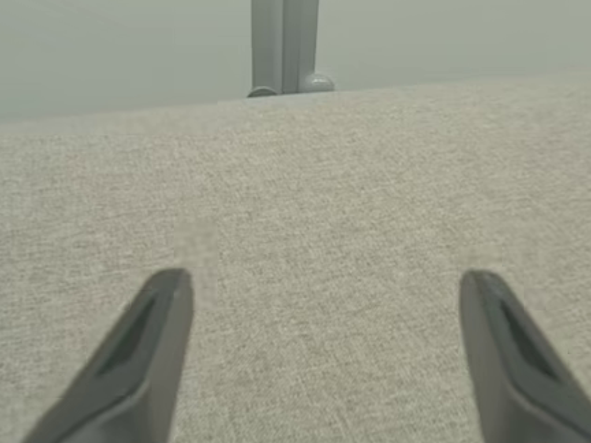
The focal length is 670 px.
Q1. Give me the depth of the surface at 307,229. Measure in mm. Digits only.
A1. 230

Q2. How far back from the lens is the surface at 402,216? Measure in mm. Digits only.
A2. 239

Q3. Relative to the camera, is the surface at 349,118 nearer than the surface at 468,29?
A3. yes

